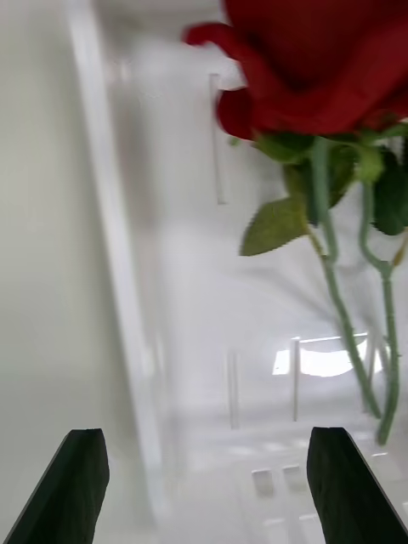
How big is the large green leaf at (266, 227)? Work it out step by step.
Real size: about 4.0 cm
Endpoints: (244, 235), (303, 215)
Size in the image = sqrt((303 - 244)^2 + (235 - 215)^2) = 62 px
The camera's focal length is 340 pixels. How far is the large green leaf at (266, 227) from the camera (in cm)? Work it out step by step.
Distance = focal length * real size / size in the image = 340 * 4.0 / 62 = 21.9 cm
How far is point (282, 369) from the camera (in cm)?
26.1
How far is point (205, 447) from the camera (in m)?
0.28
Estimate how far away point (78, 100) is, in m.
0.20
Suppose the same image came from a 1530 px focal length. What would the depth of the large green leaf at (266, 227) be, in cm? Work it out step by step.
Distance = focal length * real size / size in the image = 1530 * 4.0 / 62 = 98.7 cm
